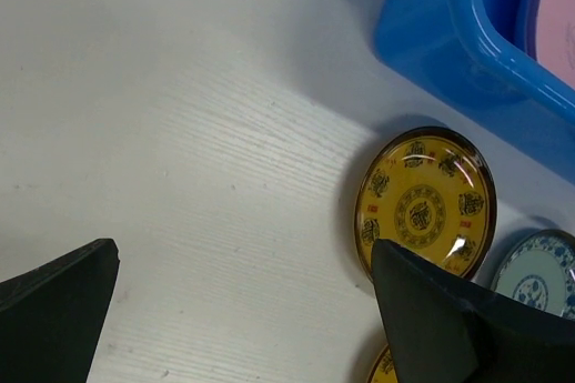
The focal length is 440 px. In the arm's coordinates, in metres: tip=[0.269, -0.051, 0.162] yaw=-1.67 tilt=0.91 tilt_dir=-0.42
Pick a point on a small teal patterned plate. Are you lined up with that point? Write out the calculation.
Small teal patterned plate: at (546, 274)
Going straight down, the gripper lands at: (175, 216)
Offset right in the image ≈ 0.376 m
Offset up in the image ≈ -0.075 m
Image right, in the arm's axes = (cos(yaw), sin(yaw)) = (cos(-1.67), sin(-1.67)) = (-0.099, -0.995)
Image up, in the arm's axes = (-sin(yaw), cos(yaw)) = (0.995, -0.099)
Move = offset right × image right + offset up × image up = 0.376 × (-0.099, -0.995) + (-0.075) × (0.995, -0.099) = (-0.112, -0.367) m
Goal = tip + move = (0.269, -0.051) + (-0.112, -0.367) = (0.157, -0.418) m
Distance to move = √((-0.112)² + (-0.367)²) = 0.384 m
Lined up (within 0.02 m)? 0.384 ≥ 0.02, so no
